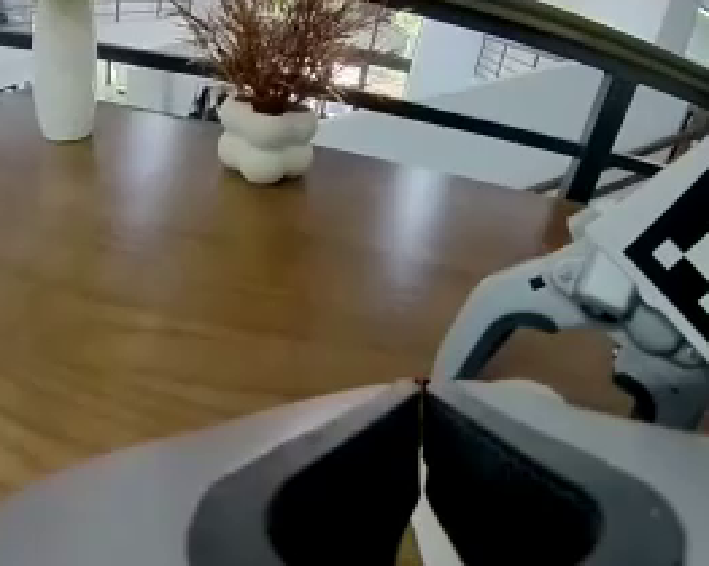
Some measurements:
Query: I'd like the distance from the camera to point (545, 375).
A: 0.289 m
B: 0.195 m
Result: A
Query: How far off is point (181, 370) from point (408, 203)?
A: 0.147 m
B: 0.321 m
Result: B
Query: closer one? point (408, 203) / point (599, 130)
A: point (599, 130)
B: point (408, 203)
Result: B
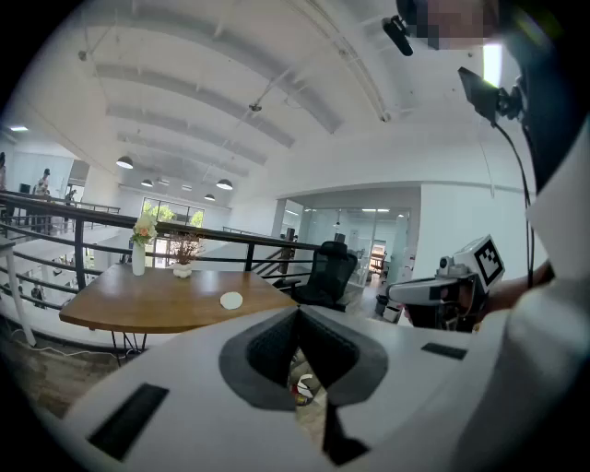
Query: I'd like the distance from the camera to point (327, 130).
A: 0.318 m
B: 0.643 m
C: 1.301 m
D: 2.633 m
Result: D
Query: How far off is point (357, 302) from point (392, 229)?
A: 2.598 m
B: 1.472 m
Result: A
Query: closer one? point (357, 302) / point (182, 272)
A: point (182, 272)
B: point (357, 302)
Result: A
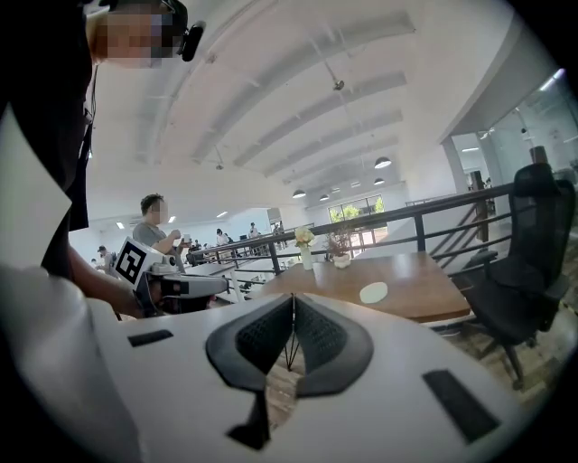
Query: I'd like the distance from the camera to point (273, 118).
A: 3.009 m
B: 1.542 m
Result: A
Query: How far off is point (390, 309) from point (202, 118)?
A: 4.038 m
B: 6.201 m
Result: A
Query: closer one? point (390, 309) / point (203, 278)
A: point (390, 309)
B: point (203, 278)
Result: B
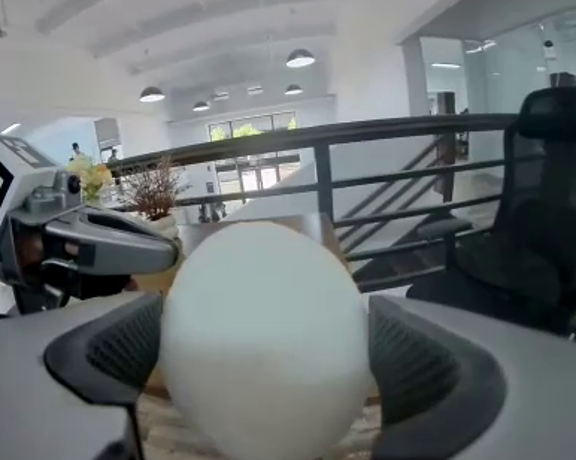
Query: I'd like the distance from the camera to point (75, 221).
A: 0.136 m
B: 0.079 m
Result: A
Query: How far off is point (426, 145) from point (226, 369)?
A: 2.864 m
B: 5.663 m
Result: A
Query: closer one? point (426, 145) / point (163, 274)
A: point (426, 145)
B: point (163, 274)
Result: B
